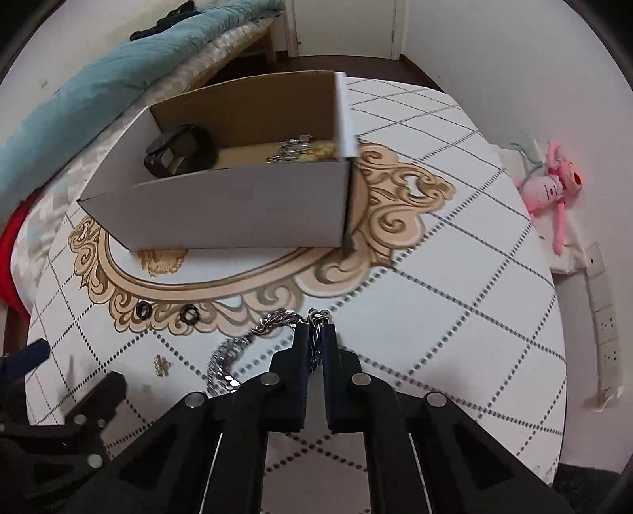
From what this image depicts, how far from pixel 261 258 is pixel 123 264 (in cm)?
12.7

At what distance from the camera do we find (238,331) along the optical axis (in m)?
0.135

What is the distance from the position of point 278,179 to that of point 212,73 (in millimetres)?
901

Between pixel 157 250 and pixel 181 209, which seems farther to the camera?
pixel 157 250

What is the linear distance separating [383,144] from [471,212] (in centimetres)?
10.1

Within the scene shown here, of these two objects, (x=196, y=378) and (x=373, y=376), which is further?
(x=196, y=378)

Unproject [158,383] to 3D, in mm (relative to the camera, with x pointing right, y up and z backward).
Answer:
(-100, -73, -120)

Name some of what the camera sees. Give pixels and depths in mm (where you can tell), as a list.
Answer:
- chain (221, 361)
- desk (455, 316): 132 mm
- box (237, 206): 118 mm

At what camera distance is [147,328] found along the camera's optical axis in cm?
13.6

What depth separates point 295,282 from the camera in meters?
0.147

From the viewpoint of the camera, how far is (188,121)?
0.568 ft

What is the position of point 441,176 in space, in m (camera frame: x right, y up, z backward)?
(0.111, 0.081, -0.183)

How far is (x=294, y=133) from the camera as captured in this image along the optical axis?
197 mm

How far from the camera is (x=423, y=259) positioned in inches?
5.90

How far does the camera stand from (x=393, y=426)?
5.5cm

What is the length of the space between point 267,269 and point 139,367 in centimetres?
11.5

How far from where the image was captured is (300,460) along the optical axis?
102 mm

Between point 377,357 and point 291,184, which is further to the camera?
point 377,357
